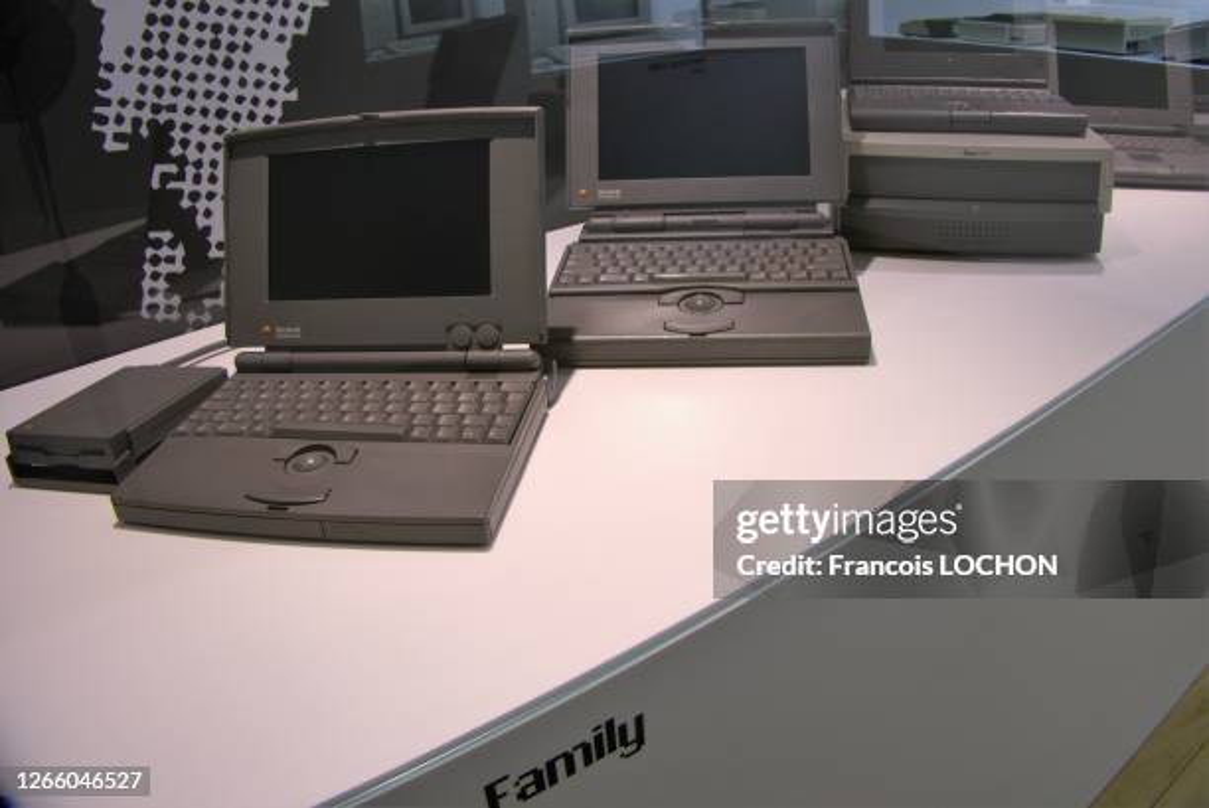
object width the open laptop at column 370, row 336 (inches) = 10.8
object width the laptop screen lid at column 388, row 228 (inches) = 9.9
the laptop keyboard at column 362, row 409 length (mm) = 273
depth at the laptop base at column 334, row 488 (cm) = 91.3
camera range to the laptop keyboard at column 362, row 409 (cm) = 99.0
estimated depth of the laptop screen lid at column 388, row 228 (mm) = 1040
